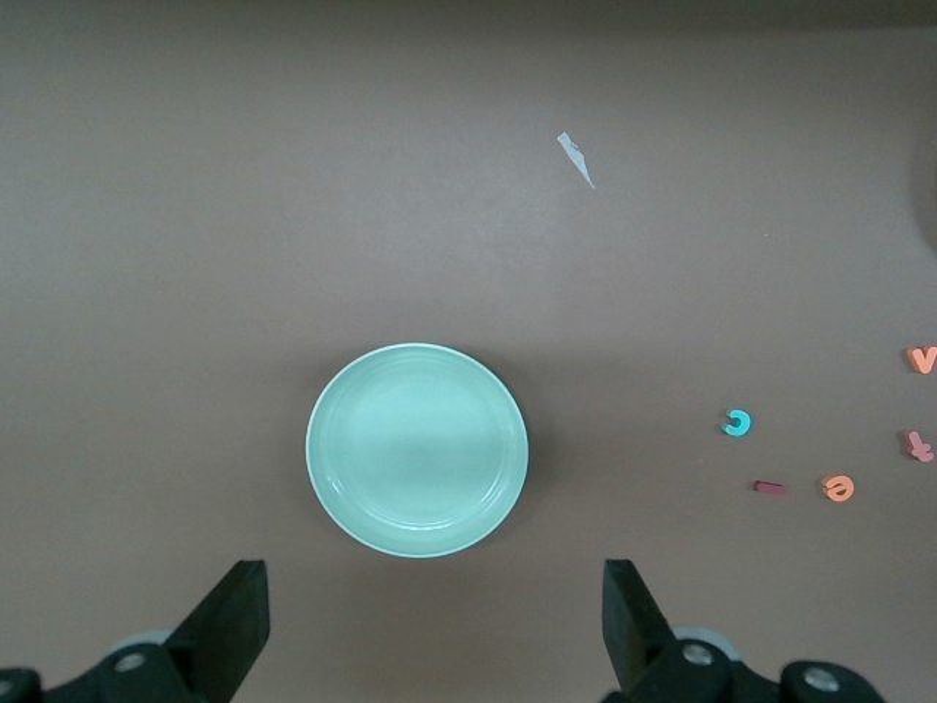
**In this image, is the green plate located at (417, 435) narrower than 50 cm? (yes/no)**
Yes.

